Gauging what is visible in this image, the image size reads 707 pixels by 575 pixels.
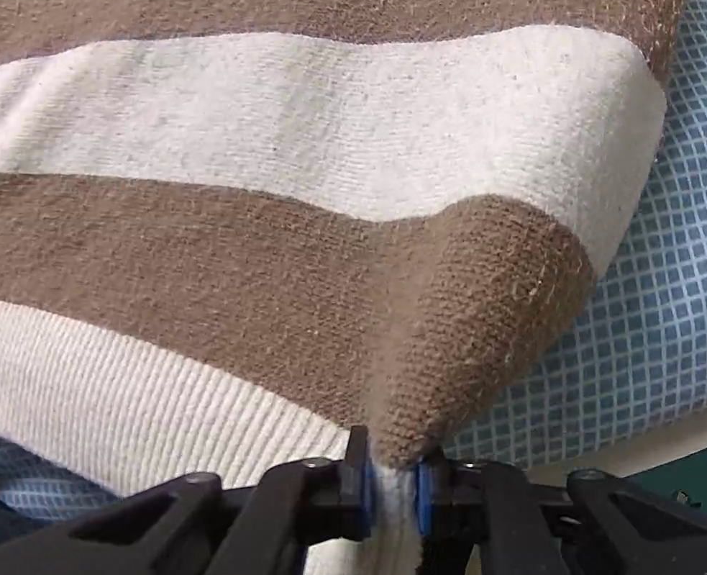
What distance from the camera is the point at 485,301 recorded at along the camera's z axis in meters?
0.131

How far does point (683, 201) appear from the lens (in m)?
0.168

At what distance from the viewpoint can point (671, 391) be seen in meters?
0.162

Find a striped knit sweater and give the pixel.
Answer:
[249,111]

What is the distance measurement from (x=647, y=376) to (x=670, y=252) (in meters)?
0.044

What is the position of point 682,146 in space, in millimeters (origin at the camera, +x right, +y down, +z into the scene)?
(121, -55, 170)

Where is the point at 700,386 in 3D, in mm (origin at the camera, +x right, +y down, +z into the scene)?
(122, 33, 160)

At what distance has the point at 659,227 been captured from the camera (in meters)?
0.168

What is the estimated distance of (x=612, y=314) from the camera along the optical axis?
0.167 meters

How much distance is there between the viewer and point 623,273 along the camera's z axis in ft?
0.553

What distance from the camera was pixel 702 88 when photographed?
0.171 metres

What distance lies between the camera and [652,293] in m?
0.165
